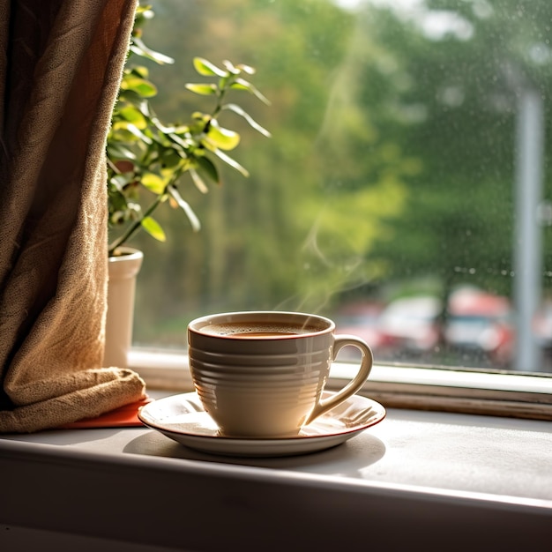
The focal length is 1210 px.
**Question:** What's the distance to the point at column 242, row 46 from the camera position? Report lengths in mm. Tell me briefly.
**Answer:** 1029 mm, roughly.

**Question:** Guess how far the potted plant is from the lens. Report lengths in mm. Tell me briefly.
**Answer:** That's 1004 mm.

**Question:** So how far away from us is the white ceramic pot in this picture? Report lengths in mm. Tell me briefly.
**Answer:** Roughly 932 mm from the viewpoint.

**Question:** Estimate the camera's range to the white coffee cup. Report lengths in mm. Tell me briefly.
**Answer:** 741 mm, roughly.

